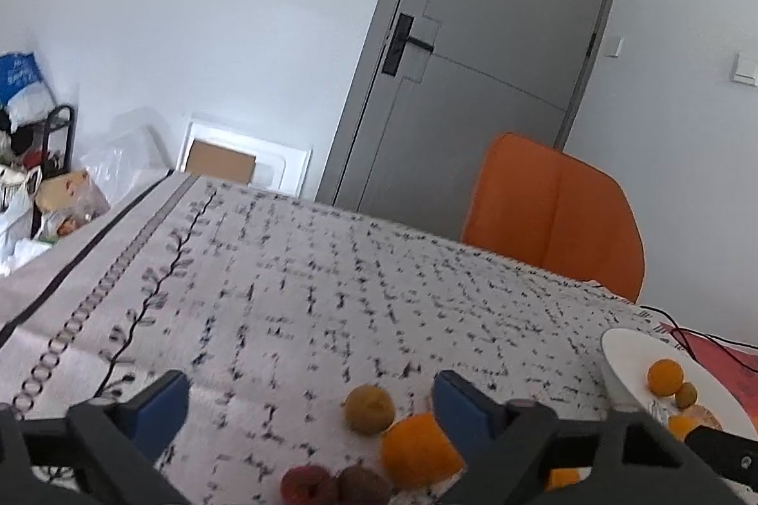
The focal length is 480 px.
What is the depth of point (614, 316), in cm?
52.2
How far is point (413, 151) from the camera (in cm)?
173.1
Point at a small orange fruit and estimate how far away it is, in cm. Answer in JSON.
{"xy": [666, 373], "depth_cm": 35.8}
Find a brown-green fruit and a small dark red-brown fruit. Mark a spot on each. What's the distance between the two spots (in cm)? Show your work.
Brown-green fruit: at (369, 411), depth ≈ 24.4 cm
Small dark red-brown fruit: at (309, 486), depth ≈ 18.7 cm
Offset across the image ≈ 3.5 cm
Depth offset = 24.4 − 18.7 = 5.7 cm
Distance = √(offset across the image² + depth offset²) = √(3.5² + 5.7²) = 6.7 cm
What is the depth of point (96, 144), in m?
1.709
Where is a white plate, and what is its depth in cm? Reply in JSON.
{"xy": [631, 352], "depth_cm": 38.9}
